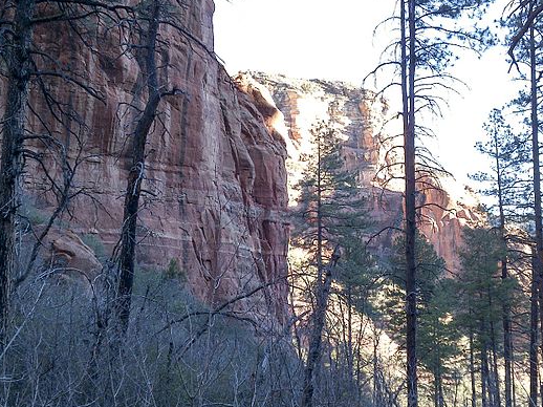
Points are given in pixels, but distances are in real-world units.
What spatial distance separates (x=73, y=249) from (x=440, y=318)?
60.5 feet

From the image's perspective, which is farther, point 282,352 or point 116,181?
point 116,181

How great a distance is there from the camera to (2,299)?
299 inches

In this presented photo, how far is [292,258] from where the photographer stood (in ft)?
141

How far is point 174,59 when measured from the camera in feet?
85.3

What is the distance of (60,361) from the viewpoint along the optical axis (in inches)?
232

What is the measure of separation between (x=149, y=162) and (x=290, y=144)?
4348 centimetres

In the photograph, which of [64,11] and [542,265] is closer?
[64,11]

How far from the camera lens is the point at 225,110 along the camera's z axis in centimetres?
3242

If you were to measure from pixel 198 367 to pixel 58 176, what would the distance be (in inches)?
757

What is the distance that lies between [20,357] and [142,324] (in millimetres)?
1727

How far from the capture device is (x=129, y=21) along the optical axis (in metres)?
8.81

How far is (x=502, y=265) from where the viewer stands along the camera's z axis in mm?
24370

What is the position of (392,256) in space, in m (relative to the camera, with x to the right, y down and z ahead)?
(6.05, 2.65, 30.51)

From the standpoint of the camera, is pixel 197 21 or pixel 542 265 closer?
pixel 542 265

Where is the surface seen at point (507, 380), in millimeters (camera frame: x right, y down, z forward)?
(9449, 7063, 24115)

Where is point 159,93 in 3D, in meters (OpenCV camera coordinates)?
(-1.75, -1.71, 9.76)

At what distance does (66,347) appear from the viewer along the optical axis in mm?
6572

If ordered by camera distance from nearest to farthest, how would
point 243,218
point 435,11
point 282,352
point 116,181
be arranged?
point 282,352, point 435,11, point 116,181, point 243,218

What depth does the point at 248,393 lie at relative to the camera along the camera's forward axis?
5394 millimetres

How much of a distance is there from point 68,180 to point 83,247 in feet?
30.0

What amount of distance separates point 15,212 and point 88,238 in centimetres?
1320

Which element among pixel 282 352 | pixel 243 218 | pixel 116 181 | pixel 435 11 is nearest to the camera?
pixel 282 352
